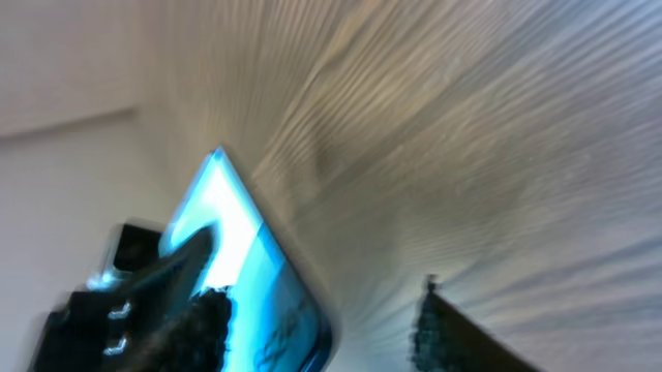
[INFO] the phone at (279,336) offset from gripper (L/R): 0.015 metres to the left
